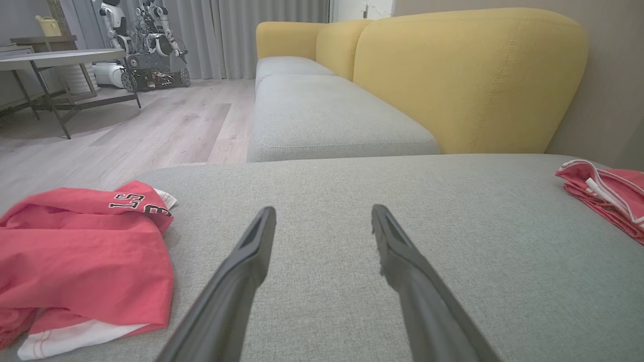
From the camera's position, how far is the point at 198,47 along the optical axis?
3.181m

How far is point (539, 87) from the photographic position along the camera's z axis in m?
0.608

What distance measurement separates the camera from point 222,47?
3.247 m

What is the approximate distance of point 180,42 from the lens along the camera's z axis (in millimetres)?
2932

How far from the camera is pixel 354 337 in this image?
0.668ft

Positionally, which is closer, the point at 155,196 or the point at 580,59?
the point at 155,196

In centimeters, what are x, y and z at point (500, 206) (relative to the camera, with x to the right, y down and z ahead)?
(25.9, 2.2, 35.0)

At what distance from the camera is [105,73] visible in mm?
2643

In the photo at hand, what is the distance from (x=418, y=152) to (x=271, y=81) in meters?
0.938

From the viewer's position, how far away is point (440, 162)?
48.4cm

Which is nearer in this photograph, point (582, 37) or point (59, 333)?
point (59, 333)

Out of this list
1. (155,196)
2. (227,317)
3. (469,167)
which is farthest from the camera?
(469,167)

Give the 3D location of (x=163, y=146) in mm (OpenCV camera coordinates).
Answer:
(-935, -269, 1428)

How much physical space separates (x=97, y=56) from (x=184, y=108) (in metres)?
0.667

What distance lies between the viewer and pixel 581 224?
324 mm

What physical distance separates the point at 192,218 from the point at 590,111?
1.004m

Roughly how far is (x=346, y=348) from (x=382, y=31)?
135.0 centimetres

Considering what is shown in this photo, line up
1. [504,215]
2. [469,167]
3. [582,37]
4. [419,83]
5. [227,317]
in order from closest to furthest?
[227,317] < [504,215] < [469,167] < [582,37] < [419,83]

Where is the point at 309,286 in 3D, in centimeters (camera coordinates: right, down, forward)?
(-1.2, 9.2, 23.8)

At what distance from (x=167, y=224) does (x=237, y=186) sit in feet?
0.409

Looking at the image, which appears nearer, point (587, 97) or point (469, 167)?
point (469, 167)

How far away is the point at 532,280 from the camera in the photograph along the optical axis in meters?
0.250

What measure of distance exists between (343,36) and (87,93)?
262.3 cm
